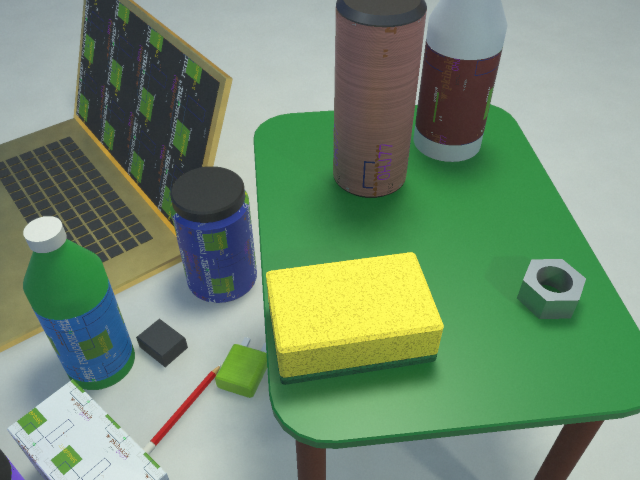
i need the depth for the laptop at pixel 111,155 85.0 cm
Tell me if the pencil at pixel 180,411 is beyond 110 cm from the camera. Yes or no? no
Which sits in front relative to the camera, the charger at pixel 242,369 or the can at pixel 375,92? the can
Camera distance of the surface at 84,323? 54.5 cm
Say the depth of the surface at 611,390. 32.8 cm
